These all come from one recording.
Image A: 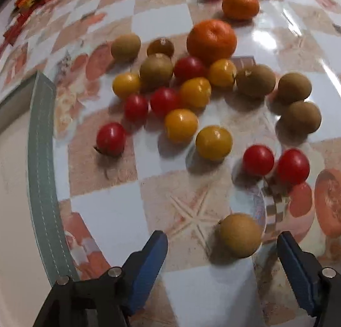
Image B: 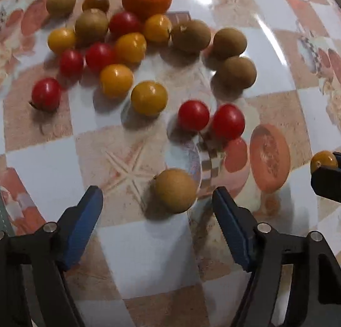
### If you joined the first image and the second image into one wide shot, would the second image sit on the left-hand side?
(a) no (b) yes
(a) no

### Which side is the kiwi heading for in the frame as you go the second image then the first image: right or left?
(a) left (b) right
(b) right

